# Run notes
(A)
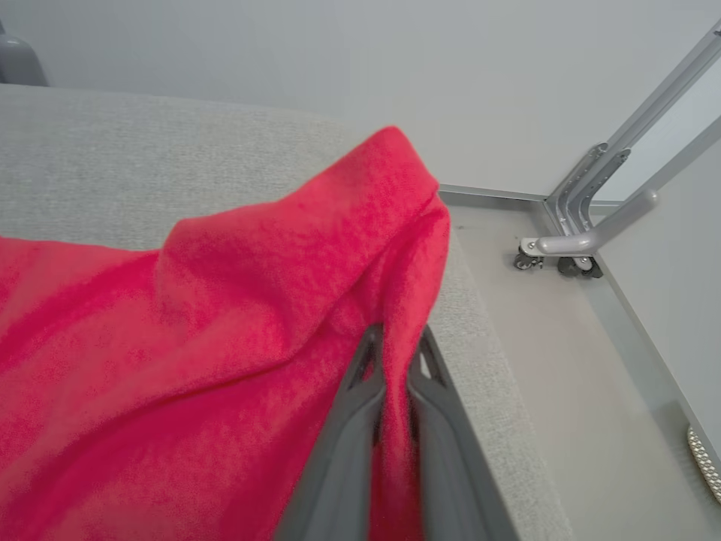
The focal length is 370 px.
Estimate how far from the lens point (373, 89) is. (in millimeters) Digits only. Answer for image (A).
597
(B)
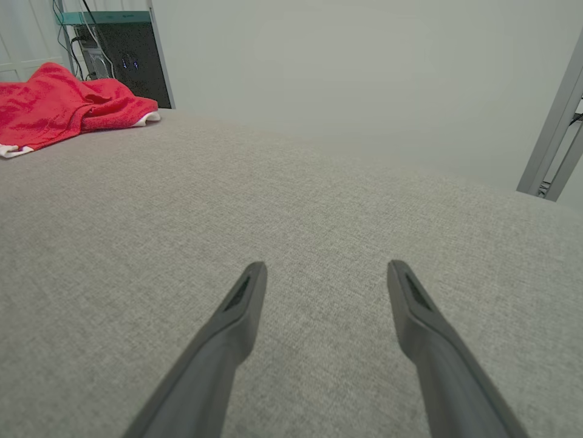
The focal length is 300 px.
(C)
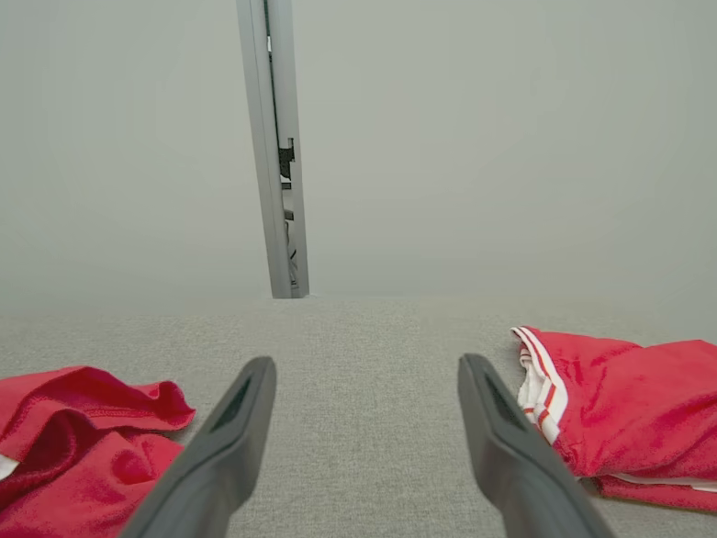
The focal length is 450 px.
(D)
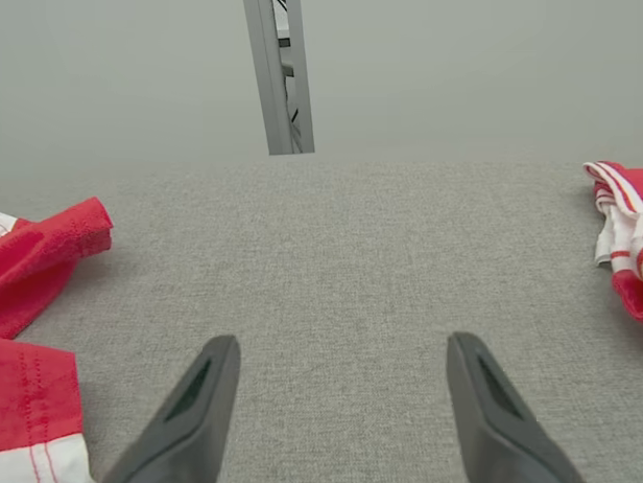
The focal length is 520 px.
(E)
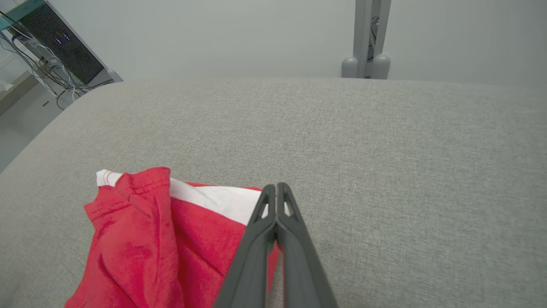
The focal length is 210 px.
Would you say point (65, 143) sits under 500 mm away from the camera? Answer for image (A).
yes
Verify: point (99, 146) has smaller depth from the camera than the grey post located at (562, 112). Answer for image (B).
yes
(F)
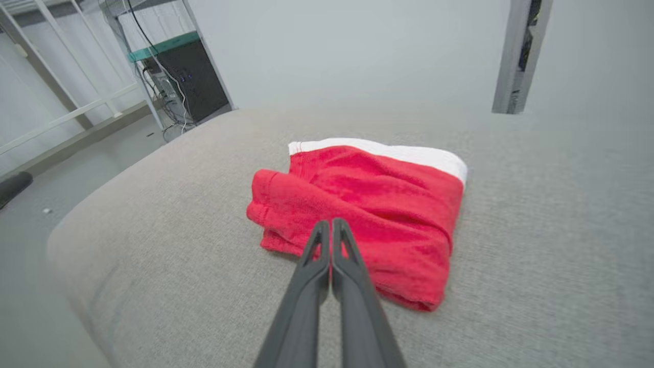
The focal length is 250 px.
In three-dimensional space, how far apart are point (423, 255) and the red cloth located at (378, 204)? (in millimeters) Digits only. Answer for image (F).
51
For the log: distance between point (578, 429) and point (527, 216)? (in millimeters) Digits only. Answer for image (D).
162
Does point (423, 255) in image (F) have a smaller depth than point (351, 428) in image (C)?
yes
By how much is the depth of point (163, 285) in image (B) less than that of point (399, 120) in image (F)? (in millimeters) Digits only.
240
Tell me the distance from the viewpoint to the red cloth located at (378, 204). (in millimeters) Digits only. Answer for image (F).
194
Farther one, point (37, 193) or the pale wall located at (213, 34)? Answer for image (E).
pale wall located at (213, 34)
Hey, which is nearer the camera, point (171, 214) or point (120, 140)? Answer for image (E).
point (171, 214)
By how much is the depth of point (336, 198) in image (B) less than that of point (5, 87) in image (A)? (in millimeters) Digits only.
52
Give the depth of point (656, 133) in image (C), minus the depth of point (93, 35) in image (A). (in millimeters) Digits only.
259
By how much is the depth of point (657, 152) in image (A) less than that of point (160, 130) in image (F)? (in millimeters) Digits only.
1007
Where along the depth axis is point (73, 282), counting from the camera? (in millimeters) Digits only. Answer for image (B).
156
